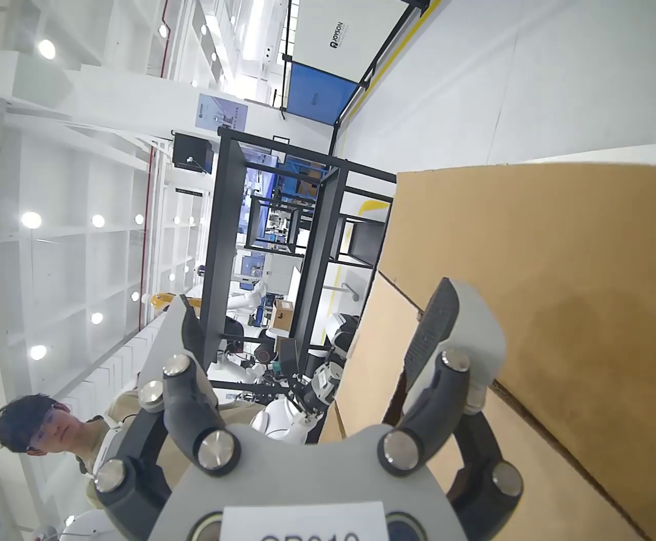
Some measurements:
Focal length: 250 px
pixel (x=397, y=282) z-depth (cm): 26
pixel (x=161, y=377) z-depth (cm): 8
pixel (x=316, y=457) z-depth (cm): 6
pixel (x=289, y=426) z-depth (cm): 45
